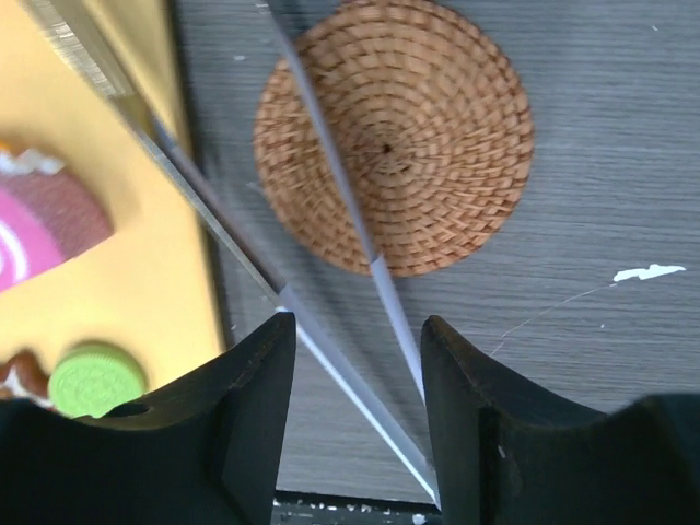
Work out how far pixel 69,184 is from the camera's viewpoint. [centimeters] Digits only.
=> 19.5
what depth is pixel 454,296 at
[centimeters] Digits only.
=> 21.1
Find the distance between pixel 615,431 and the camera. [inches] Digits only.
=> 1.6
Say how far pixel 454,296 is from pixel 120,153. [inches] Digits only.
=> 6.1
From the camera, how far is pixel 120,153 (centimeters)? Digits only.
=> 19.7
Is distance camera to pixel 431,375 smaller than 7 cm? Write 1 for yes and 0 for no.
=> 0
